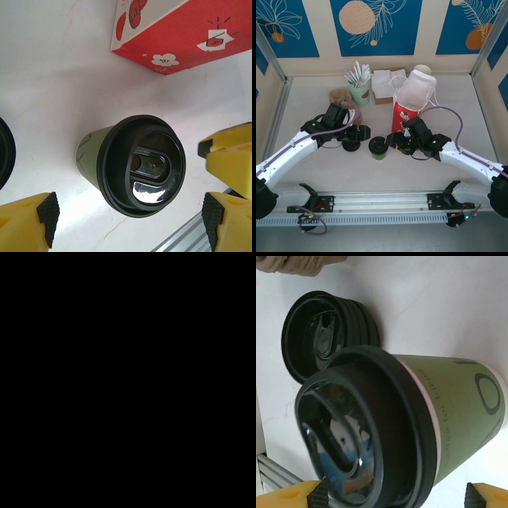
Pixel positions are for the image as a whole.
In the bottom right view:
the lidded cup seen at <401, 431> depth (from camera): 109 millimetres
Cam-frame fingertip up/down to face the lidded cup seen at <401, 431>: up
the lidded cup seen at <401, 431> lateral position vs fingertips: 2 millimetres to the right
